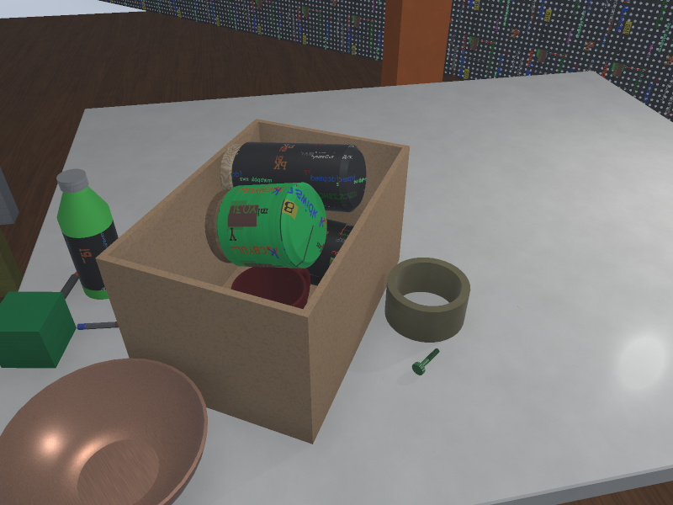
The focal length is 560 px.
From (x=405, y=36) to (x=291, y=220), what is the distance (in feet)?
6.070

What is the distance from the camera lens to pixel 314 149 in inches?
22.70

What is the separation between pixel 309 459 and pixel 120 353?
0.824 feet

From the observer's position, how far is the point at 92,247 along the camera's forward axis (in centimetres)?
64.1

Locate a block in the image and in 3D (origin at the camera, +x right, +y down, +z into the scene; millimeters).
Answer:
(34, 329), at (-310, 79, 571)

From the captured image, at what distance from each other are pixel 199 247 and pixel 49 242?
0.945ft

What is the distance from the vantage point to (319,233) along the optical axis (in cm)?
56.1

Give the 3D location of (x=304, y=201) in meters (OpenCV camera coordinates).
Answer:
(-0.031, -0.049, 0.534)

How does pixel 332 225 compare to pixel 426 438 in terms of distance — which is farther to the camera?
pixel 332 225

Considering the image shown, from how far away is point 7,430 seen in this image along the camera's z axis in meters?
0.474

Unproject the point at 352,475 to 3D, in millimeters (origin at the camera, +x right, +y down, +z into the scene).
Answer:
(14, 203, 507)

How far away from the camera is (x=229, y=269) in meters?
0.712

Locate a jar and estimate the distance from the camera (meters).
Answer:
(267, 225), 0.516 meters

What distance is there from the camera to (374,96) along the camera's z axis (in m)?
1.185

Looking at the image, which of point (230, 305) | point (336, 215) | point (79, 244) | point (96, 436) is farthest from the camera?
point (336, 215)

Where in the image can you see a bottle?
[85,229]

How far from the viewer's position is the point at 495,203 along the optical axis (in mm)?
862

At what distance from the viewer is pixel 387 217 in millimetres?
619

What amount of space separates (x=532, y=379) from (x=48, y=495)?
1.564ft

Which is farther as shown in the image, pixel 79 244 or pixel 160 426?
pixel 79 244
